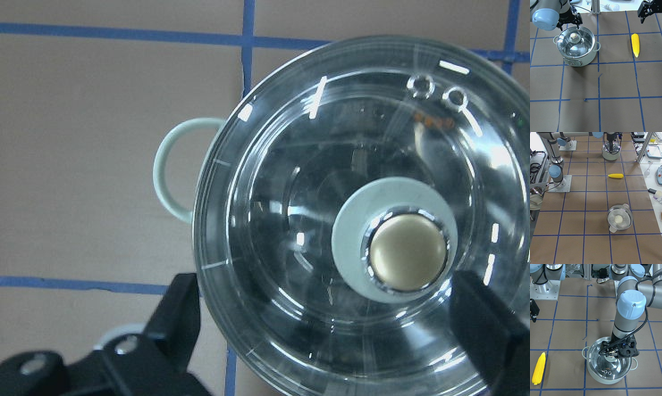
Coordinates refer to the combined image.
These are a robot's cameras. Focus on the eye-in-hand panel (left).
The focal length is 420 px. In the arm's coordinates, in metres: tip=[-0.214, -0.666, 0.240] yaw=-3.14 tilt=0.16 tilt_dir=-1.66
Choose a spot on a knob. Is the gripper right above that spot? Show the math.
Knob: at (407, 250)
Where the gripper would land: (308, 213)
Offset right in the image ≈ 0.044 m
Offset up in the image ≈ 0.004 m
Image right, in the arm's axes = (cos(yaw), sin(yaw)) = (cos(-3.14), sin(-3.14)) = (-1.000, -0.002)
Image up, in the arm's axes = (-sin(yaw), cos(yaw)) = (0.002, -1.000)
Move = offset right · image right + offset up · image up = 0.044 · (-1.000, -0.002) + 0.004 · (0.002, -1.000) = (-0.044, -0.004) m
Goal = tip + move = (-0.214, -0.666) + (-0.044, -0.004) = (-0.258, -0.670) m
Distance to move = √((-0.044)² + (-0.004)²) = 0.044 m
Lined up (within 0.02 m)? 0.044 ≥ 0.02, so no
